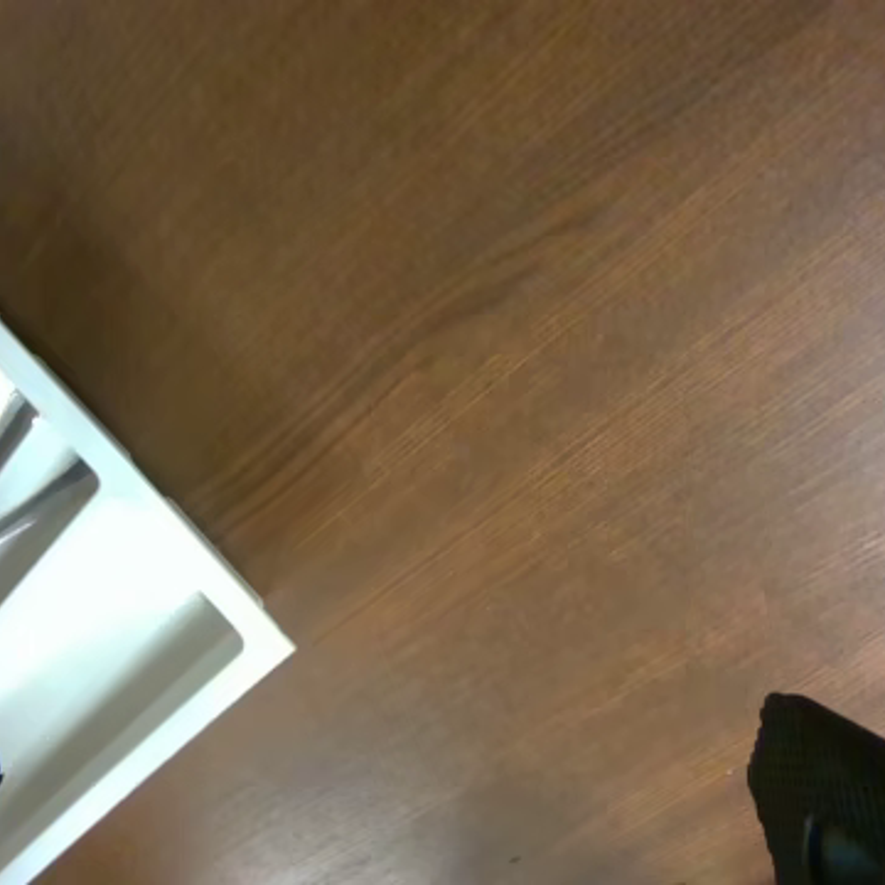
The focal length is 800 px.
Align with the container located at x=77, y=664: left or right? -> Left.
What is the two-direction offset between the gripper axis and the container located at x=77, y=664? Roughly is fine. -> Left 17 cm, then down 23 cm.
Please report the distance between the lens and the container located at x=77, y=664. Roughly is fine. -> About 45 cm.
